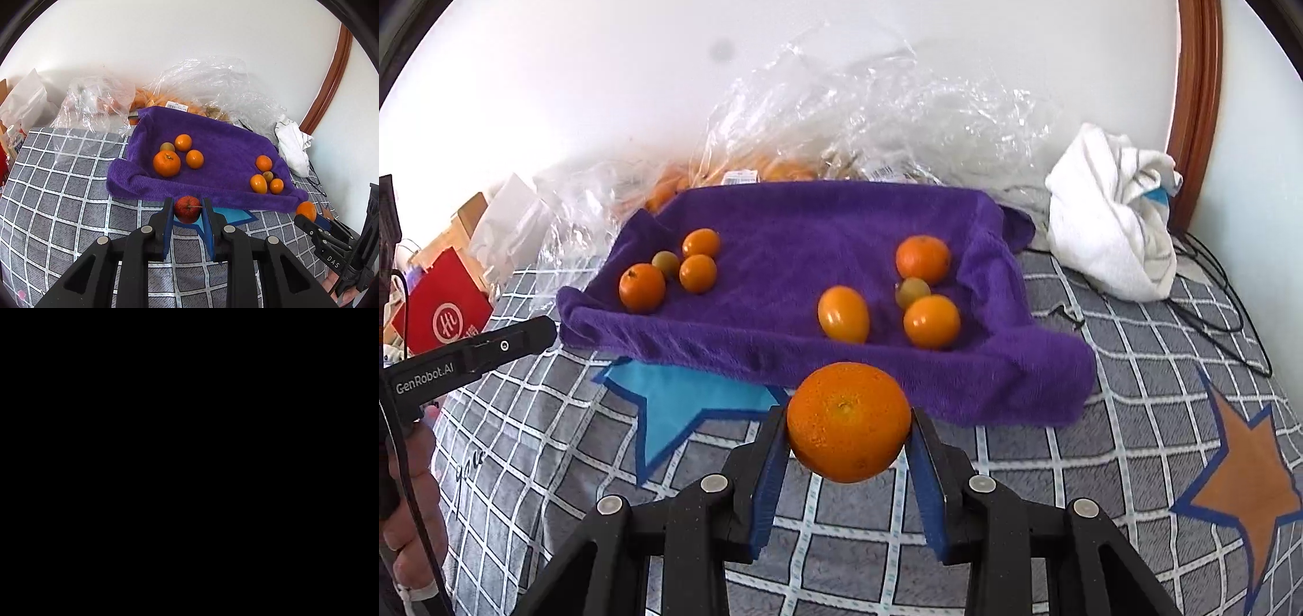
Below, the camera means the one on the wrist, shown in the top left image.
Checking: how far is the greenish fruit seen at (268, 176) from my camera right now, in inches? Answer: about 11.0in
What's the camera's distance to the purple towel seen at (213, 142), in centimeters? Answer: about 33.2cm
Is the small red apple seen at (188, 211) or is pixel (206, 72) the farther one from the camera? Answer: pixel (206, 72)
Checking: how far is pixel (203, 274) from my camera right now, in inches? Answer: about 5.6in
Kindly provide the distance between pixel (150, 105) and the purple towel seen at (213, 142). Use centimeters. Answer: about 18.7cm
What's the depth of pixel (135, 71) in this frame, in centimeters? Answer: about 34.6cm
